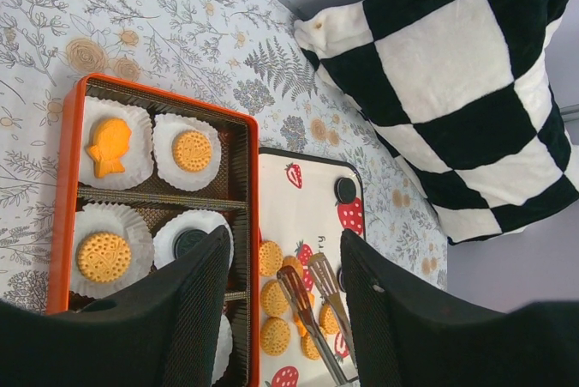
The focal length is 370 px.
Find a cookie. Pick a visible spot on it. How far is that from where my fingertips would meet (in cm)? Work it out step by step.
Where the fingertips would meet: pixel (285, 231), depth ≈ 14.9 cm
Cookie: pixel (104, 251), depth ≈ 35.1 cm
Forward = object depth - fingertip depth = 35.1 - 14.9 = 20.2 cm
Right of the fingertips ≈ -17.7 cm
Down from the fingertips ≈ 4.5 cm
Distance = sqrt(forward^2 + right^2 + down^2) = sqrt(20.2^2 + (-17.7)^2 + 4.5^2) = 27.2 cm
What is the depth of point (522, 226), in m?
0.813
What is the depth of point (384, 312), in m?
0.083
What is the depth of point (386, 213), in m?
0.740
